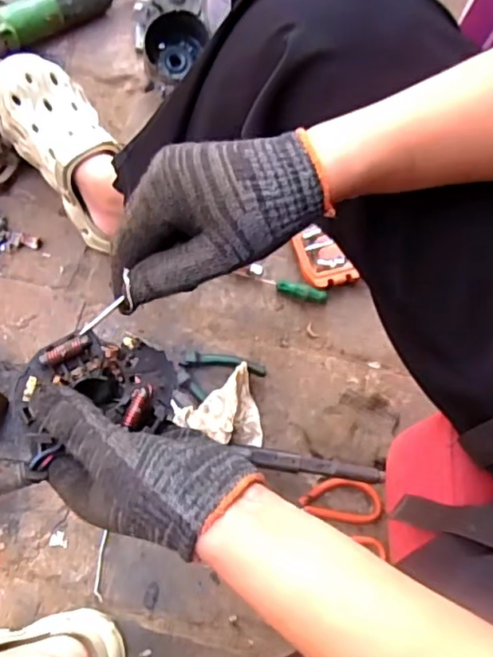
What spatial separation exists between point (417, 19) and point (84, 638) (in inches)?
24.73

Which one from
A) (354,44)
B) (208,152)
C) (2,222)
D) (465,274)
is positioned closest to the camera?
(208,152)

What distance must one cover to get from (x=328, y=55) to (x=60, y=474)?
29.5 cm

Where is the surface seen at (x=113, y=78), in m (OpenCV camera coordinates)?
(-0.199, -0.371, 0.868)

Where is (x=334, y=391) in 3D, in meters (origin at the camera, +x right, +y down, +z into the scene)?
(0.112, 0.083, 0.782)

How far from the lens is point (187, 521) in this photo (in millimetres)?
292

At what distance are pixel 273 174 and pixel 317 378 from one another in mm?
500

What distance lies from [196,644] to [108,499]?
0.456 m

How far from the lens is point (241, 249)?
12.83 inches

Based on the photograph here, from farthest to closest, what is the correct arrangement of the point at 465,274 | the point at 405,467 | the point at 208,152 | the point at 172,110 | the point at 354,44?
the point at 405,467
the point at 172,110
the point at 465,274
the point at 354,44
the point at 208,152

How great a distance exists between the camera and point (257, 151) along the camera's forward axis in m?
0.325

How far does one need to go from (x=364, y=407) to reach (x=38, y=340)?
429 millimetres

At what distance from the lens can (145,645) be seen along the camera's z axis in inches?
25.86

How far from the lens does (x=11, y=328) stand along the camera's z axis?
742 millimetres

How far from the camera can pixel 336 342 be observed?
0.811 m

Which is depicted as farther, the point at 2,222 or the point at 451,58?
the point at 2,222

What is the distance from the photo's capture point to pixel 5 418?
698mm

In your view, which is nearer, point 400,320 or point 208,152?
point 208,152

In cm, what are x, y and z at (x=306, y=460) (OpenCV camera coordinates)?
(6.9, 15.7, 70.8)

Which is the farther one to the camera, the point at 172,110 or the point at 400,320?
the point at 172,110

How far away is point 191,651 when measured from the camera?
26.18 inches

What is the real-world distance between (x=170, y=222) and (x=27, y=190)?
569mm

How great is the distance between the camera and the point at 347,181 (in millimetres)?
328
